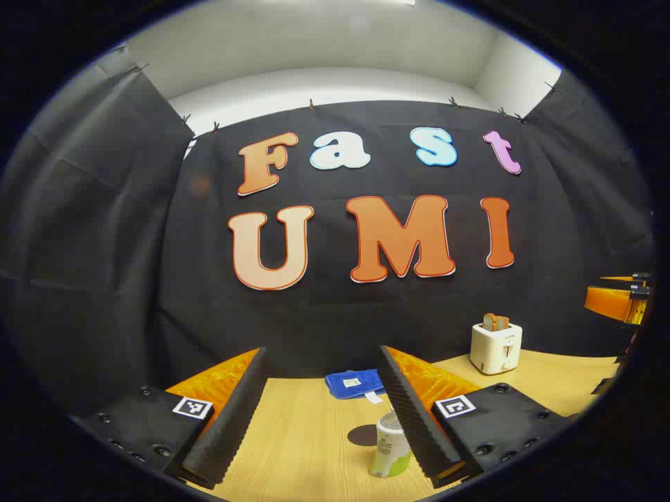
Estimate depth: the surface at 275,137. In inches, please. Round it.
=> It's about 29 inches away.
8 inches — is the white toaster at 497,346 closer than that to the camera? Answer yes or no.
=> No.
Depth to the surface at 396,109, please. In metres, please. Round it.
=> Estimated at 0.75 metres.
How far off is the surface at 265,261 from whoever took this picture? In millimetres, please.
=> The camera is 681 millimetres from the surface at 265,261.
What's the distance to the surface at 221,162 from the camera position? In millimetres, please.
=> Around 731 millimetres.
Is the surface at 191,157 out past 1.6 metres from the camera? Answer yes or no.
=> No.
